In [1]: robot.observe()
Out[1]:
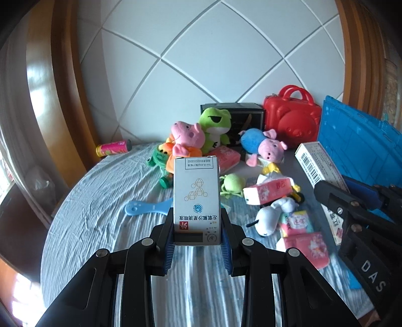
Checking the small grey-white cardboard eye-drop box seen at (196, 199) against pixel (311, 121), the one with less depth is the small grey-white cardboard eye-drop box seen at (196, 199).
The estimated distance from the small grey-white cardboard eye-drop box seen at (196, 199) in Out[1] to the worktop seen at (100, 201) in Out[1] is 0.52 metres.
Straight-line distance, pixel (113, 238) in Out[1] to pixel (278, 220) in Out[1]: 0.44 metres.
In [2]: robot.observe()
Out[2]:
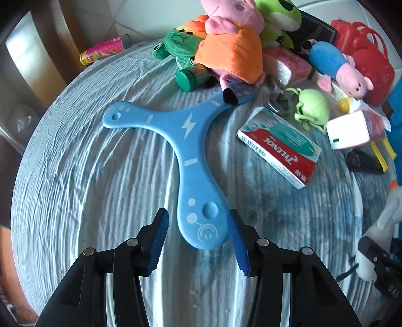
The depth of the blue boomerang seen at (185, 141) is 0.18 metres.
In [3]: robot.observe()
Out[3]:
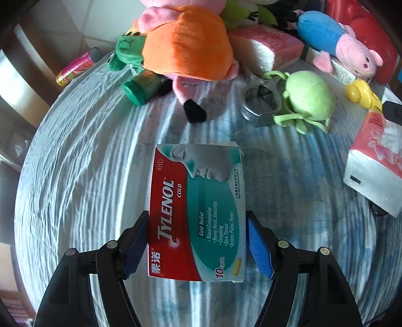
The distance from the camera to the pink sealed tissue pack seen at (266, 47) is 0.13 metres.
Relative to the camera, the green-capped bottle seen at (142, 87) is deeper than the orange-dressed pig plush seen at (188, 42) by 0.05 metres.
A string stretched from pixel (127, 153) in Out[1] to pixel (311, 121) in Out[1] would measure 0.88 metres.
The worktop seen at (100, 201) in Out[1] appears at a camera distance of 0.48 metres.
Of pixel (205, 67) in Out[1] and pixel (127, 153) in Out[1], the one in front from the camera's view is pixel (205, 67) in Out[1].
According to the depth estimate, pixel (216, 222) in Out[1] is 0.10 metres from the camera.
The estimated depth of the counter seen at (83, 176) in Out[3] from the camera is 0.16 metres.
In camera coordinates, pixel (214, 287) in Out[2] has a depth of 0.13 metres.
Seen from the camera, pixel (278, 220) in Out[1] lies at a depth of 0.33 metres.
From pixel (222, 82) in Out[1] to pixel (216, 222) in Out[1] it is 0.70 metres.
